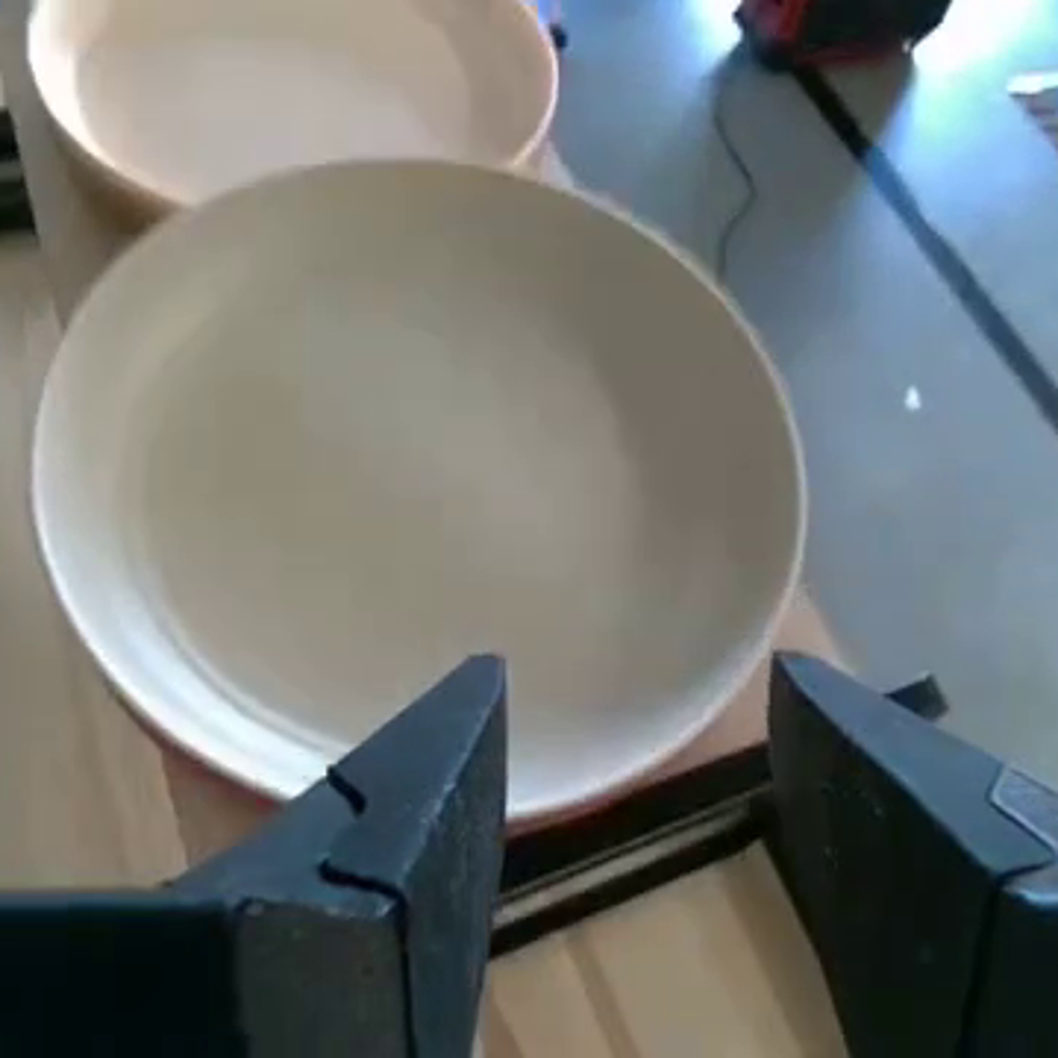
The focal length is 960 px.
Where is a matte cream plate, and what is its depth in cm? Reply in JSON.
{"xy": [415, 451], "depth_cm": 27.5}
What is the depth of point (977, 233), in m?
2.048
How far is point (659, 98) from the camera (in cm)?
208.5
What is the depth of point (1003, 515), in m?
1.671
